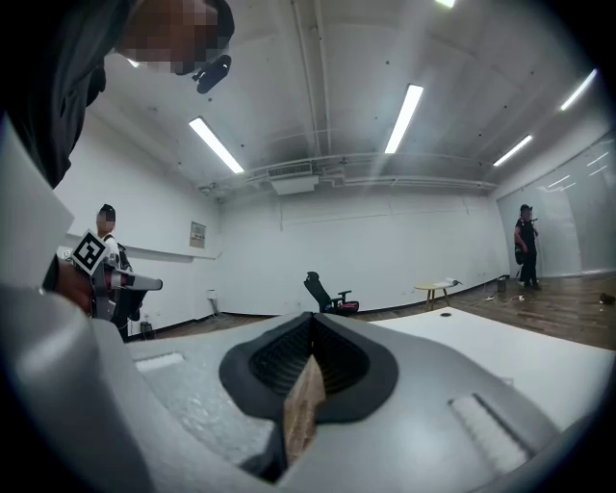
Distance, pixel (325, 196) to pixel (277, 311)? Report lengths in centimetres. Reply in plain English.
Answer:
distance from pixel (325, 196) to pixel (277, 311) is roughly 262.2 centimetres
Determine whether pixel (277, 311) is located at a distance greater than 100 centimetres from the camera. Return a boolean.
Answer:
true
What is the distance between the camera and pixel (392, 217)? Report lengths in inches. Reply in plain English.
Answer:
The distance from the camera to pixel (392, 217) is 111.8 inches.
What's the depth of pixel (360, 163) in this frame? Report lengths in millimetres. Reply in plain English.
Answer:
The range from the camera to pixel (360, 163) is 2533 millimetres.
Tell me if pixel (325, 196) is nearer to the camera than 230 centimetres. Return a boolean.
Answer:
false
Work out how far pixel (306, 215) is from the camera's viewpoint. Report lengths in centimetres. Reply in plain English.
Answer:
Pixel (306, 215) appears at a camera distance of 302.7 centimetres.
